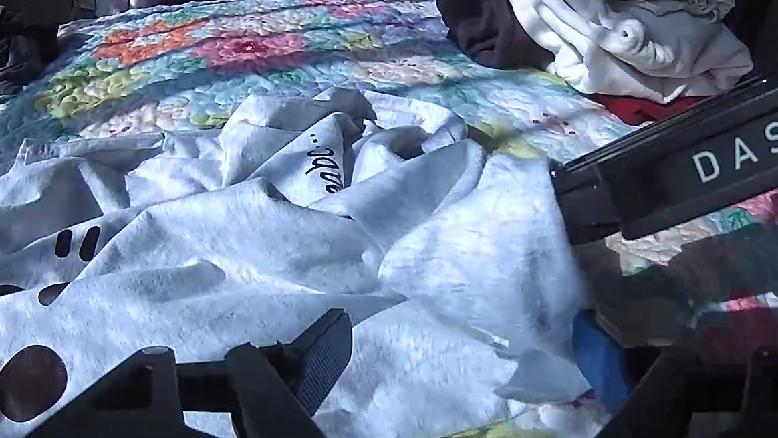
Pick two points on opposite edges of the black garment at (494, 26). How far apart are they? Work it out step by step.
Real size ≈ 8.3 cm
Endpoints: (462, 50), (513, 13)
Size in the image = √((513 - 462)² + (50 - 13)²) = 63 px
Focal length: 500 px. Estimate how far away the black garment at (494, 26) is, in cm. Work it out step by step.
Distance = focal length · real size / size in the image = 500 · 8.3 / 63 = 65.9 cm
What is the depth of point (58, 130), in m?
0.38
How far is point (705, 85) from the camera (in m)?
0.55
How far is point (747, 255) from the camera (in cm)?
37.4
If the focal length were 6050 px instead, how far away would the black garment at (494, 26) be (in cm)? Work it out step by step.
Distance = focal length · real size / size in the image = 6050 · 8.3 / 63 = 797.1 cm
